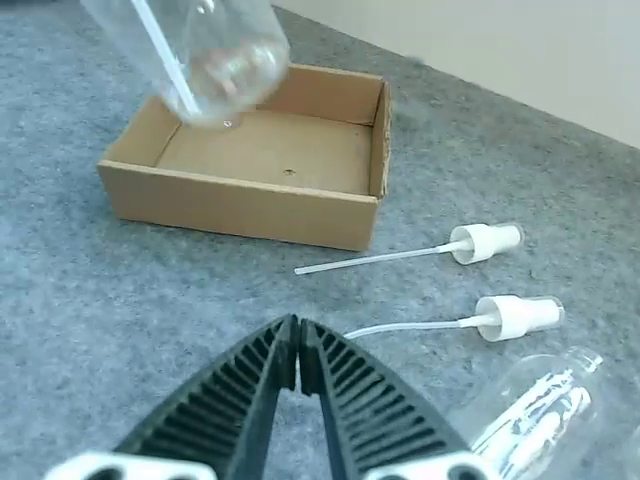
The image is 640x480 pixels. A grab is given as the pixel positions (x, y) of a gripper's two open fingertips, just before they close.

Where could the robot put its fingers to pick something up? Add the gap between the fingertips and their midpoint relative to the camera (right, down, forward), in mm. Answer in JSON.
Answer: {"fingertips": [[472, 220], [484, 285]], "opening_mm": 54, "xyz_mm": [88, 6, 272]}

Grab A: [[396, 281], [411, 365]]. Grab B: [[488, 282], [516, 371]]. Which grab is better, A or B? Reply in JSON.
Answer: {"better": "B", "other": "off_balance"}

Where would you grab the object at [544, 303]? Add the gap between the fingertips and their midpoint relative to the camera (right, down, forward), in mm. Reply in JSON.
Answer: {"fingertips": [[470, 289], [494, 360]], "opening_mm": 43, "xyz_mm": [78, 43, 235]}

